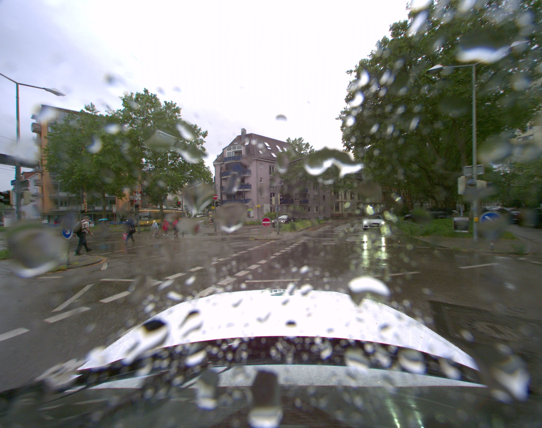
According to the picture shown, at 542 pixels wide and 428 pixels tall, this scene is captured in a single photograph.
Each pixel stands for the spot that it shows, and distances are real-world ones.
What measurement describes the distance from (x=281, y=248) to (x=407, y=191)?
179ft

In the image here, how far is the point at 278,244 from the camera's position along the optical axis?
1293cm

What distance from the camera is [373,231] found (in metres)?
16.1

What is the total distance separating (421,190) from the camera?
31212 mm

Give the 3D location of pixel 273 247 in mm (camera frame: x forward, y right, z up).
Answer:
(12885, -59, -2156)

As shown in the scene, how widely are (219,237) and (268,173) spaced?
76.0 feet

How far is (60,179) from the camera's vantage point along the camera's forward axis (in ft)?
109

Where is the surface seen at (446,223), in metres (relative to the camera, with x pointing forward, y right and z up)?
(15.03, 12.71, -0.76)

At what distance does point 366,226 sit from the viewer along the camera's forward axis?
59.5 ft

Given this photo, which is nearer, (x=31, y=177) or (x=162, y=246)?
(x=162, y=246)

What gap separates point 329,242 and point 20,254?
14797 millimetres

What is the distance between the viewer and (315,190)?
49.3m

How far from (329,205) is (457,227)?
4163 cm

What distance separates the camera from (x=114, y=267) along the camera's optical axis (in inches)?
243

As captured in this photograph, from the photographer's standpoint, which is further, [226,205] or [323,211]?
[323,211]

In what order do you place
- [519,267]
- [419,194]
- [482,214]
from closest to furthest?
[519,267]
[482,214]
[419,194]

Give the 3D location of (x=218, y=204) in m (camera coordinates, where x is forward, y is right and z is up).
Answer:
(19.90, -5.51, 0.76)

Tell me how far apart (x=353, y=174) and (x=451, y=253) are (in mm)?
39727

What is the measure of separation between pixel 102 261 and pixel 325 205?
4869cm

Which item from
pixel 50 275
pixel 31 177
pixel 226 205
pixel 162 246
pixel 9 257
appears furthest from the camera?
pixel 31 177

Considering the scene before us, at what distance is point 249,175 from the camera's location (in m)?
38.7

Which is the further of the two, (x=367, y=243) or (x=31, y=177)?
(x=31, y=177)

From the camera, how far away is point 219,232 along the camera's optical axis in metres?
19.7
